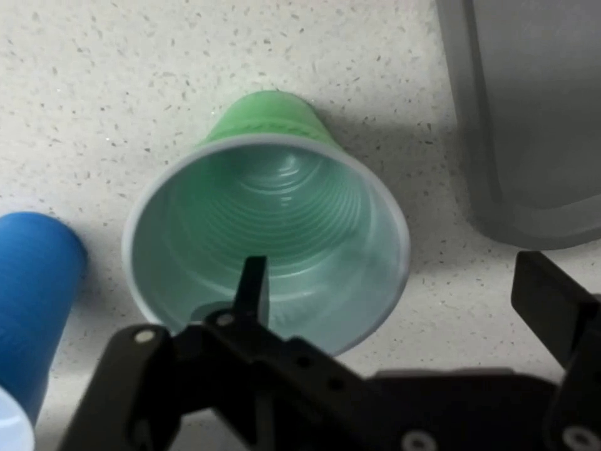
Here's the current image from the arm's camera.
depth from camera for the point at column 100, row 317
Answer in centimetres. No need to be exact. The camera is 31 cm from the point at column 100, row 317.
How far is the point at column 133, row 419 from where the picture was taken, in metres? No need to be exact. Roughly 0.08 m.
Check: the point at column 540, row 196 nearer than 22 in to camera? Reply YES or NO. YES.
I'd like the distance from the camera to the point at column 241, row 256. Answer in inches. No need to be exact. The camera is 8 in from the point at column 241, row 256.
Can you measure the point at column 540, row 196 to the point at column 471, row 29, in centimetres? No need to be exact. About 11 cm apart.
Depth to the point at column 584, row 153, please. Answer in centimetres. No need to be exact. 26 cm or so.
